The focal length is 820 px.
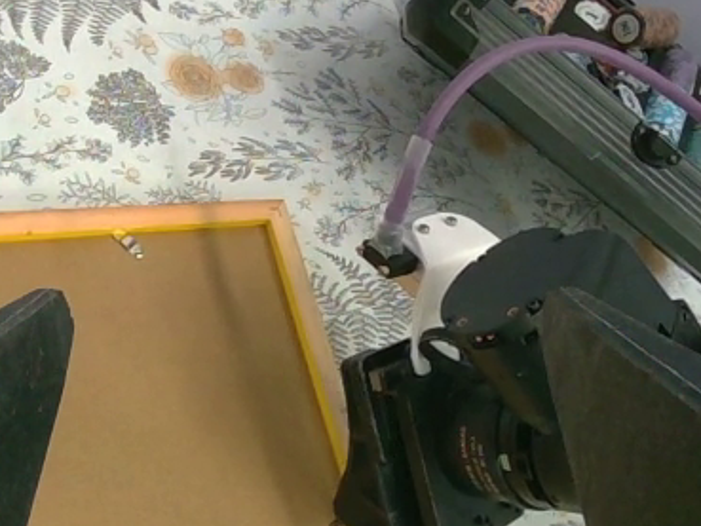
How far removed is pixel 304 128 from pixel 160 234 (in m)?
0.157

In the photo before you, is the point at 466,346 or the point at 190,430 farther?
the point at 190,430

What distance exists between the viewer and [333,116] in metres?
0.624

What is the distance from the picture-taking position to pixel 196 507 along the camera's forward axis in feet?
1.441

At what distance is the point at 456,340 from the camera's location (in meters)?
0.295

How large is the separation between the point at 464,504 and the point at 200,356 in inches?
6.94

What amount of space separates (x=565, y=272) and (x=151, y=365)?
0.264m

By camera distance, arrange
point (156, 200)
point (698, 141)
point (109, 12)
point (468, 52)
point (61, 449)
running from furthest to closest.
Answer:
point (698, 141) > point (109, 12) > point (156, 200) > point (468, 52) > point (61, 449)

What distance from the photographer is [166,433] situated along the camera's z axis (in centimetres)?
44.8

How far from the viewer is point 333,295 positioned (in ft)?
1.804

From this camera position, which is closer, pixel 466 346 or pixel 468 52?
pixel 466 346

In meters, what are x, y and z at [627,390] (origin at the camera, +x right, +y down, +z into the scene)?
(0.037, 0.017, 0.112)

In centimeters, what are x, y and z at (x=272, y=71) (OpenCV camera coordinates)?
(-6.0, -14.7, 61.5)

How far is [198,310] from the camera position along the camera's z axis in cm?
49.0

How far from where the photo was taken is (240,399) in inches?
18.81

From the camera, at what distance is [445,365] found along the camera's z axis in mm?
384

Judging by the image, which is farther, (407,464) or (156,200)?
(156,200)

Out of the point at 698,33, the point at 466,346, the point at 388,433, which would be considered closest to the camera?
the point at 466,346

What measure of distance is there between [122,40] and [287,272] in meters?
0.202

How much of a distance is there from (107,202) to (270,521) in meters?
0.211

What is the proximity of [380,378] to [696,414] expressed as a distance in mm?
293

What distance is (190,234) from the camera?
51.1 cm

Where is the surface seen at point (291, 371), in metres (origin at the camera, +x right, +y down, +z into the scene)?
(-0.036, 0.065, 0.503)
